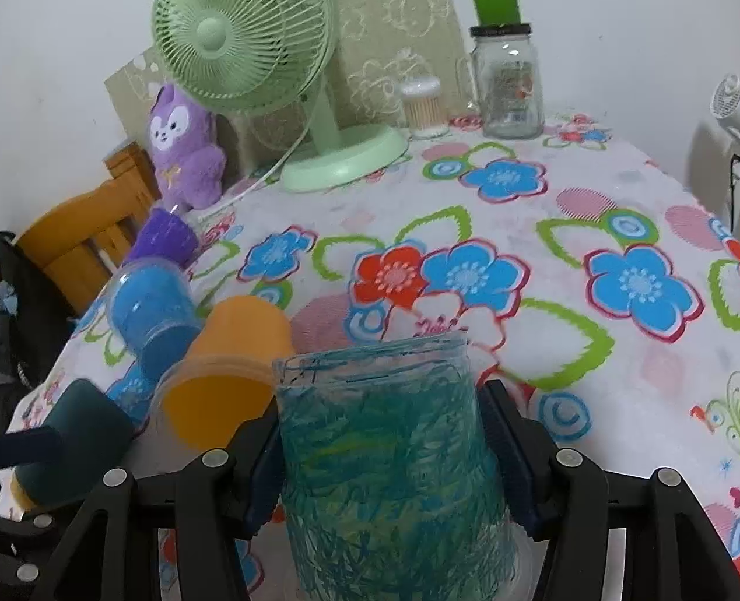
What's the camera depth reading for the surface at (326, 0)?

Approximately 23.1 cm.

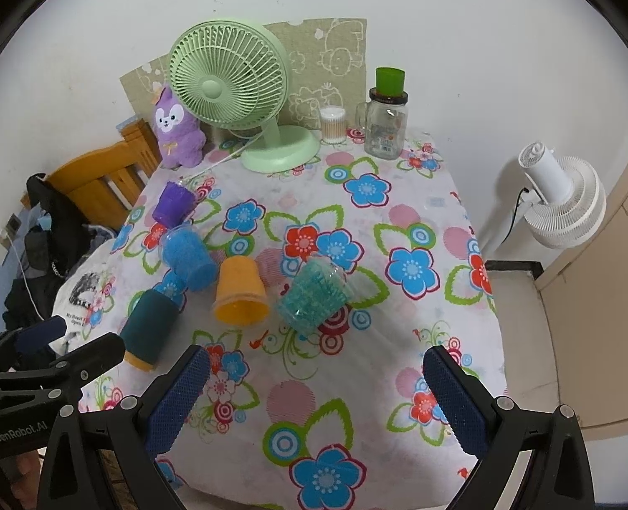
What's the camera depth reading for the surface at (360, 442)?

Approximately 22.9 cm.

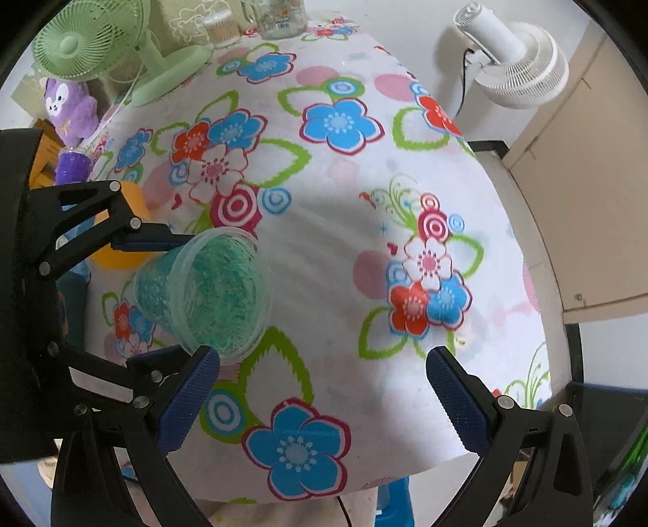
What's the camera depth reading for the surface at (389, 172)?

Approximately 19.7 cm.

